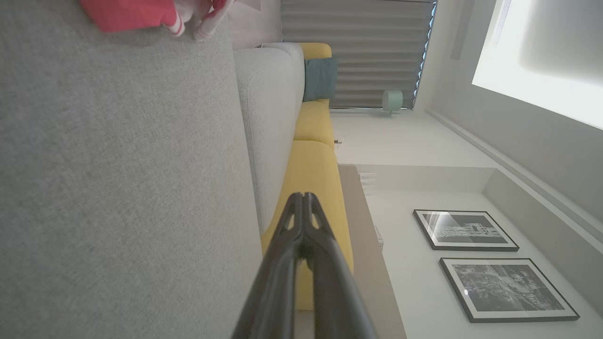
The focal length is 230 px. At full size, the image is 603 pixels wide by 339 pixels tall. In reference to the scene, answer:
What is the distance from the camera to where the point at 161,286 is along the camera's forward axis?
7.42 inches

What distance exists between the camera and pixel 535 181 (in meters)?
1.77

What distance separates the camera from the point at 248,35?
1.65m

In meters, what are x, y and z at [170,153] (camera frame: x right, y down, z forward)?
(-0.111, -0.022, 0.194)

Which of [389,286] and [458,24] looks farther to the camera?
[458,24]

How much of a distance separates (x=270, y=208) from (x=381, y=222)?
1288mm

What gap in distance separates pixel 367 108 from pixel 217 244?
3.85m

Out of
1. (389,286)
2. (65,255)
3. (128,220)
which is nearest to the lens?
(65,255)

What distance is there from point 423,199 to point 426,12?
2699 mm

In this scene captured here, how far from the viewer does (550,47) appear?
1.83m

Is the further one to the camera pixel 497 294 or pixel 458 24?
pixel 458 24

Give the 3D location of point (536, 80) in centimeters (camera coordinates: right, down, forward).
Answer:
(212.7, -89.7, 196.8)

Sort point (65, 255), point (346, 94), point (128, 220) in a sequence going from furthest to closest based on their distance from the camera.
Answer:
point (346, 94) > point (128, 220) > point (65, 255)

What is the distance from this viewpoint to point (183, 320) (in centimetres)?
21.9

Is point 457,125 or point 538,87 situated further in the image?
point 457,125

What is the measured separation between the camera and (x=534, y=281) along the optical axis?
1327 millimetres

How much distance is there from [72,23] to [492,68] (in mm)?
3401

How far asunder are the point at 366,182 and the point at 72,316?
2.18m

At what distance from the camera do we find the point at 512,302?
1.22 m

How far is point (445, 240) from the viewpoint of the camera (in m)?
1.62

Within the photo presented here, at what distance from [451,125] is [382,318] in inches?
112.96

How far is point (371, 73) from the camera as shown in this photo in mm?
3478

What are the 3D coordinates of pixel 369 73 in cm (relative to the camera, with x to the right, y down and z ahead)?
(103.0, -161.3, 347.9)
